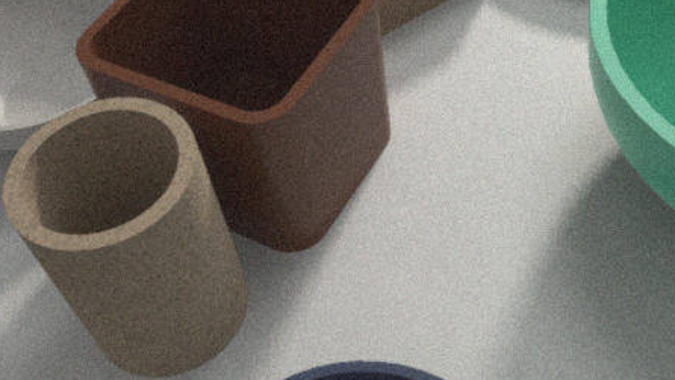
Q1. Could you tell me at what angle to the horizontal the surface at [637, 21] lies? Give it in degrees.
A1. 62

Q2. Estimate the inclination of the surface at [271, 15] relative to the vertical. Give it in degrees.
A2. 0

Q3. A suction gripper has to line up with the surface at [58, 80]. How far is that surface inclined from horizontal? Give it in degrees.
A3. 0

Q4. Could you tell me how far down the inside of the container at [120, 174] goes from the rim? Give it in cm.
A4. 6

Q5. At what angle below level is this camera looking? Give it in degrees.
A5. 51

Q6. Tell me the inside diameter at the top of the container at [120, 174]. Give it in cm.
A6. 4

